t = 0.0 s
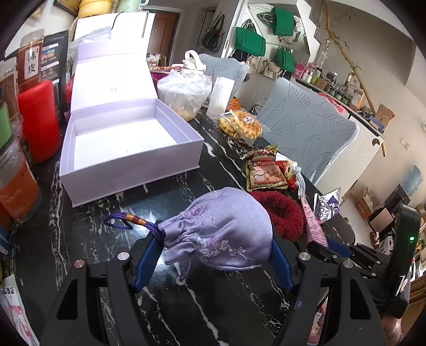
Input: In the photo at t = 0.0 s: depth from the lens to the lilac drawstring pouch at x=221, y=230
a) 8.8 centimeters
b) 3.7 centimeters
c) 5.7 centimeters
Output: a) 8.8 centimeters
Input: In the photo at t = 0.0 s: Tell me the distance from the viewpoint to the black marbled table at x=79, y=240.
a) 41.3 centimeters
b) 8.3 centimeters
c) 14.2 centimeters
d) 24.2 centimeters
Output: c) 14.2 centimeters
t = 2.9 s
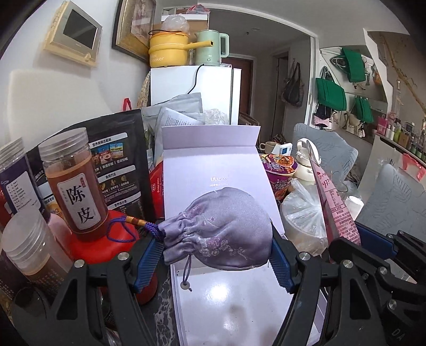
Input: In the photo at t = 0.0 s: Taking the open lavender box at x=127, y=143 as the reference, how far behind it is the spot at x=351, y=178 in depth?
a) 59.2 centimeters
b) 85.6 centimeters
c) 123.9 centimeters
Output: b) 85.6 centimeters
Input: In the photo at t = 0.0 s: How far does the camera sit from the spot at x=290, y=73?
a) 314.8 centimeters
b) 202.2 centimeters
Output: b) 202.2 centimeters
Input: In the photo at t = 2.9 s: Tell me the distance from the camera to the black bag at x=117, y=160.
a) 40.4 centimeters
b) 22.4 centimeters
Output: b) 22.4 centimeters
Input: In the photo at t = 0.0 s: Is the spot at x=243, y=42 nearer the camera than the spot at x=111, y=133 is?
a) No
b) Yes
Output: a) No
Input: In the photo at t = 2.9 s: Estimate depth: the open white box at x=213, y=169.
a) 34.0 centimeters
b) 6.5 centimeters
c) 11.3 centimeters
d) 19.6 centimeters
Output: a) 34.0 centimeters
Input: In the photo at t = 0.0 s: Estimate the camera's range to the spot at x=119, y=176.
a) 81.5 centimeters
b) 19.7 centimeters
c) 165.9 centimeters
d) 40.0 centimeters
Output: b) 19.7 centimeters
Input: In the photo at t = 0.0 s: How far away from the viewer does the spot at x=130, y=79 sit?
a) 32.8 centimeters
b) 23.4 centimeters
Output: a) 32.8 centimeters
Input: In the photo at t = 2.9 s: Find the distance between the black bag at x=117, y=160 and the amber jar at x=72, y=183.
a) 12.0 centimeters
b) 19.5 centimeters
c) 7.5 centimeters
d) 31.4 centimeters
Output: a) 12.0 centimeters
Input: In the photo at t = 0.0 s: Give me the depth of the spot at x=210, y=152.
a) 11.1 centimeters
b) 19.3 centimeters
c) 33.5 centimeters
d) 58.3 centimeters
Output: c) 33.5 centimeters
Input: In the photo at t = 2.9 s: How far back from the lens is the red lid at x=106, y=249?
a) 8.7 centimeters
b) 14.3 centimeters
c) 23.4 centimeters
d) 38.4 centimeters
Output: b) 14.3 centimeters
